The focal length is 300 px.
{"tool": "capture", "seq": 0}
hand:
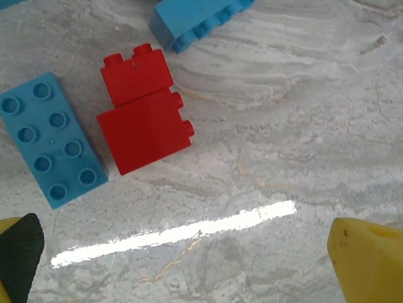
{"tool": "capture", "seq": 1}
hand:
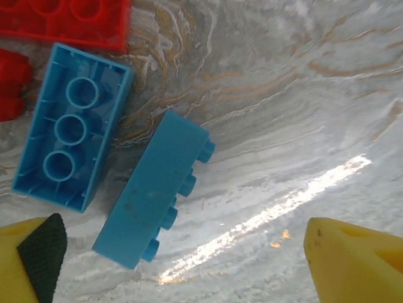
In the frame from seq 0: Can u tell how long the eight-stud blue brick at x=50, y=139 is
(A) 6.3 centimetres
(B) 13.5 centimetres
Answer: A
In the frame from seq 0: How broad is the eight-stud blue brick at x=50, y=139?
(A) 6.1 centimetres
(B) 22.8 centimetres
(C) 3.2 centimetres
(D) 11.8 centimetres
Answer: C
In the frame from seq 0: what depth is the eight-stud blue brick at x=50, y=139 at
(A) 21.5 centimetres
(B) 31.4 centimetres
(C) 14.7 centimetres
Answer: C
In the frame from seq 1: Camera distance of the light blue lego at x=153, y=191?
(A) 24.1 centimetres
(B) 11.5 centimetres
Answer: B
